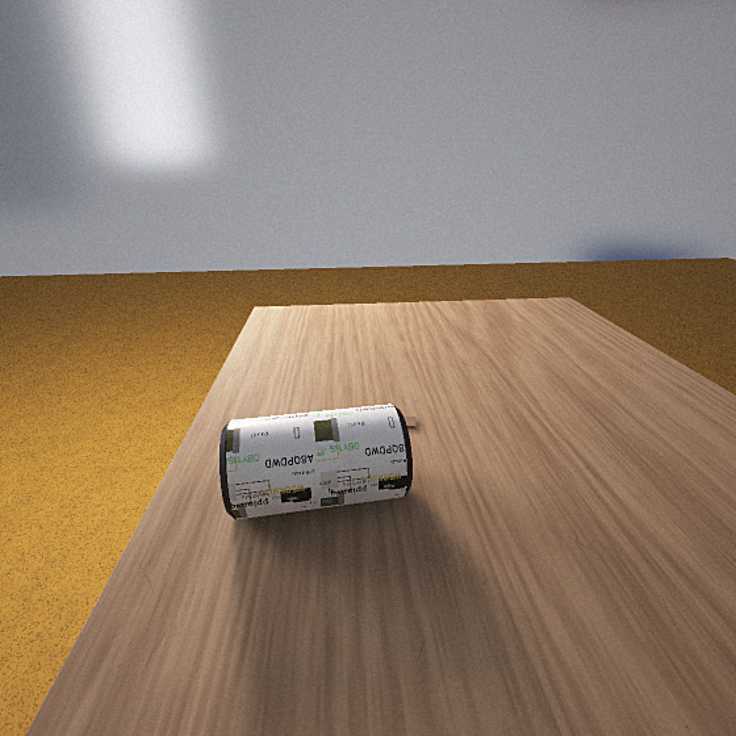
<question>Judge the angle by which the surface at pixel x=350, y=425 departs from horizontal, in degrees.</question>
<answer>16</answer>
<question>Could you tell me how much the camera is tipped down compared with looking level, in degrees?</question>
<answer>26</answer>
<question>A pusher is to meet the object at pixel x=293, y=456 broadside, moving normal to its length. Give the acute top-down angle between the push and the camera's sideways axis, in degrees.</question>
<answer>80</answer>
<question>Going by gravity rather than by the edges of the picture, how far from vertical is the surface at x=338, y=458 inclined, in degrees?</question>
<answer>35</answer>
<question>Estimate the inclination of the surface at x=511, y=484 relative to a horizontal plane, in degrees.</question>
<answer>0</answer>
